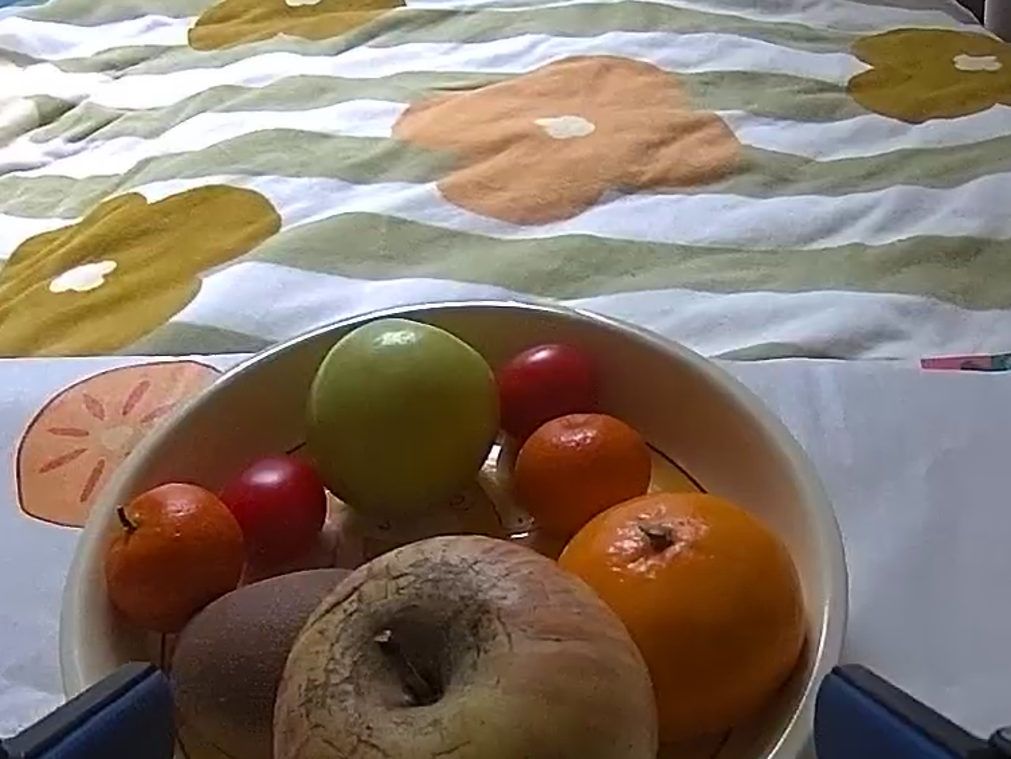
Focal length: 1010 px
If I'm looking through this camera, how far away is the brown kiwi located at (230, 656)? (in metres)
Approximately 0.226 metres.
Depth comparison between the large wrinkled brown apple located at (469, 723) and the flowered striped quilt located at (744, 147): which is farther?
That would be the flowered striped quilt.
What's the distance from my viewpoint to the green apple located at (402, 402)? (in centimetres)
Depth: 26.9 centimetres.
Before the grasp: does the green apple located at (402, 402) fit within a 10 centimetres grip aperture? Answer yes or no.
Yes
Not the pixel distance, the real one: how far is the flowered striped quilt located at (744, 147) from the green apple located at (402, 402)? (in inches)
24.3 inches or so.
